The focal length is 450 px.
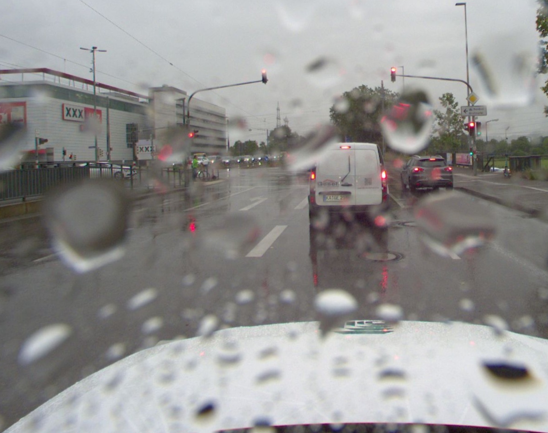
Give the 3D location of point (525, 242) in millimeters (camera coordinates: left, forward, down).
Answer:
(-4257, 7088, 469)

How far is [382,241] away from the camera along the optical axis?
9.20 m

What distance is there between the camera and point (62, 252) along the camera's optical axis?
815cm

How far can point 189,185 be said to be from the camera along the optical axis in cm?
2454

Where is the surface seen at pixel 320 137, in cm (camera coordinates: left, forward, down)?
(-104, 937, -165)

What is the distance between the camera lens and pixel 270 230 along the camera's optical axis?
9.39m

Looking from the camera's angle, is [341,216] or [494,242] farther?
[494,242]

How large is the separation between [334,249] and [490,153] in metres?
19.5

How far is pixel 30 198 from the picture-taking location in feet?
44.0

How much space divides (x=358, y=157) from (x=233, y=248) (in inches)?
133

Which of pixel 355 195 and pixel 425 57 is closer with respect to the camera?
pixel 355 195

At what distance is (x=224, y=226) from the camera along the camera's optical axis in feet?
32.7

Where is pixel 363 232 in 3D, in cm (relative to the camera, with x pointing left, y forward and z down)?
(-190, 926, 33)

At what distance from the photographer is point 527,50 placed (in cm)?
2222

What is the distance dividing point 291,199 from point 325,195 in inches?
28.1

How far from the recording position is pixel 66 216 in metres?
13.4

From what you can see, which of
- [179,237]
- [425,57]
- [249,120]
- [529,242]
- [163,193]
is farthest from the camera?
[249,120]

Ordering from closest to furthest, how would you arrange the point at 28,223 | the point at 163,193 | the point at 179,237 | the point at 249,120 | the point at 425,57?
1. the point at 179,237
2. the point at 28,223
3. the point at 163,193
4. the point at 425,57
5. the point at 249,120

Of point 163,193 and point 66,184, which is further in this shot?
point 163,193

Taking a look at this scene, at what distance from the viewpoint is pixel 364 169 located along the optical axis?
931 cm

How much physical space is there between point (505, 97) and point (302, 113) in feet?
64.2

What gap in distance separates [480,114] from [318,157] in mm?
19203

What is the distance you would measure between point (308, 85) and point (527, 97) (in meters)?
19.8
